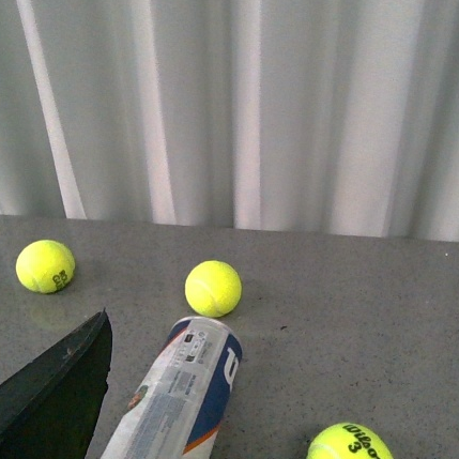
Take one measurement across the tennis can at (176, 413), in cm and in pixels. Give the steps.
True span ~ 7.2 cm
Opposite edges: (135, 392), (217, 435)
Span in pixels = sqrt((217 - 135)**2 + (435 - 392)**2) = 93 px
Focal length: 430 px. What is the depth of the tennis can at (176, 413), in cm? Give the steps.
Distance from the camera = focal length * true span / span in pixels = 430 * 7.2 / 93 = 33.3 cm
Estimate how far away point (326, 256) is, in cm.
65.4
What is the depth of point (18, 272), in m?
0.537
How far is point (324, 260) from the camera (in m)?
0.642
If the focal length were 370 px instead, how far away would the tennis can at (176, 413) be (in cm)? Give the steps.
Distance from the camera = focal length * true span / span in pixels = 370 * 7.2 / 93 = 28.6 cm
